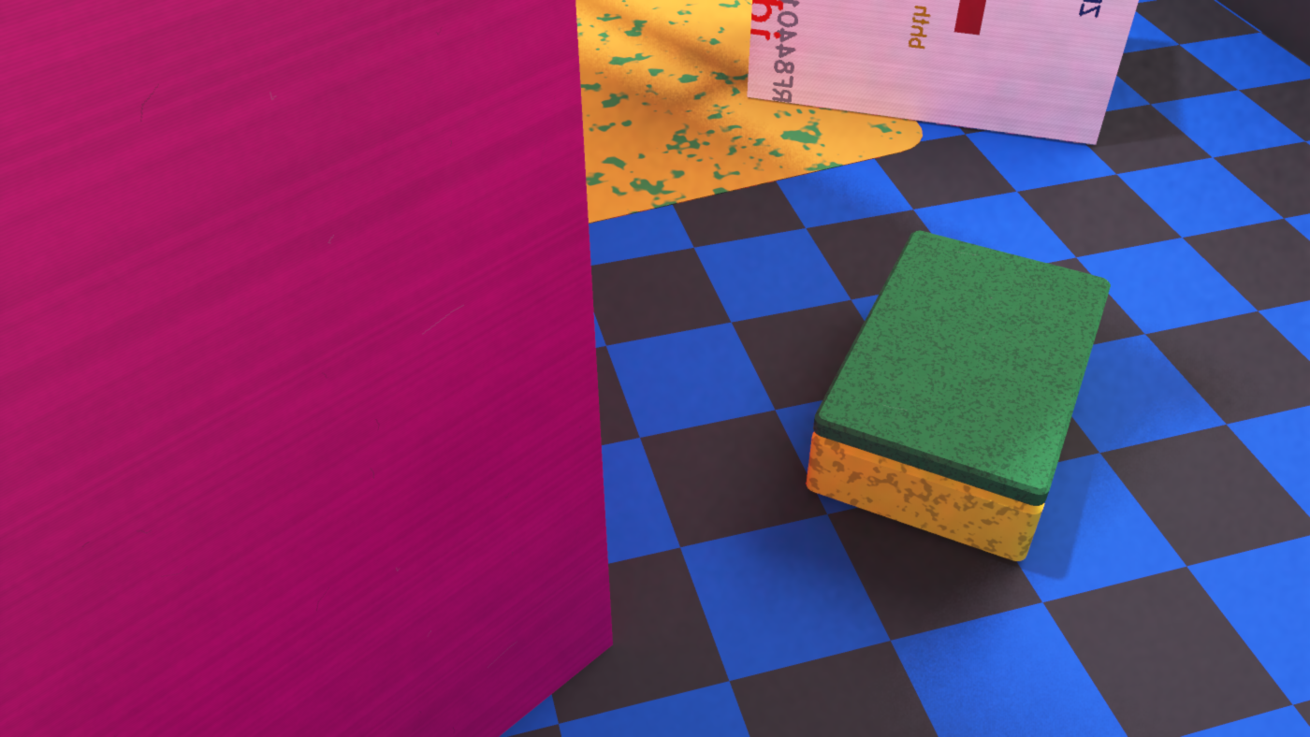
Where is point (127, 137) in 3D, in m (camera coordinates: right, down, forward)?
(-0.056, -0.025, 0.121)

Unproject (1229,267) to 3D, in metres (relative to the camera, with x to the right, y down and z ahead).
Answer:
(0.184, -0.032, 0.363)

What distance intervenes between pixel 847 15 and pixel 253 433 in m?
0.314

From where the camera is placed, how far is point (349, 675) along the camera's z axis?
7.72 inches

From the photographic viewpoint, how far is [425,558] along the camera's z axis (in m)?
0.195

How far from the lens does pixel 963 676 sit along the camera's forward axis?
0.838ft

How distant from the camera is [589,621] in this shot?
248 mm

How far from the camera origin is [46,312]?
0.124 meters

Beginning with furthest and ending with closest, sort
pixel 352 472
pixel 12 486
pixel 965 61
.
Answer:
1. pixel 965 61
2. pixel 352 472
3. pixel 12 486

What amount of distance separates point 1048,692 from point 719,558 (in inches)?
3.18

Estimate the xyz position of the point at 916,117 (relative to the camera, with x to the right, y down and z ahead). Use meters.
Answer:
(0.098, -0.094, 0.427)

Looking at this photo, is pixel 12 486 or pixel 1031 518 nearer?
pixel 12 486

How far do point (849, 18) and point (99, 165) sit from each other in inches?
13.12

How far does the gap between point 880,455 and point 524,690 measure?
10.0 centimetres

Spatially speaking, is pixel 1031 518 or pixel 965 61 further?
pixel 965 61

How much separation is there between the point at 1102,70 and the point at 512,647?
0.296 metres

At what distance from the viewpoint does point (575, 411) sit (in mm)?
205

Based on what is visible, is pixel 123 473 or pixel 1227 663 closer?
pixel 123 473

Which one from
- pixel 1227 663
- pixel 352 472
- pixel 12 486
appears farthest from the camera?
pixel 1227 663

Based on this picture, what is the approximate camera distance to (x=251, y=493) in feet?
0.520

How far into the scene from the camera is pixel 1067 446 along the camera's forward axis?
307 mm

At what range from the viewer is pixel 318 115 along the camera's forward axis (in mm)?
136

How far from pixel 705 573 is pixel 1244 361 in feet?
0.577
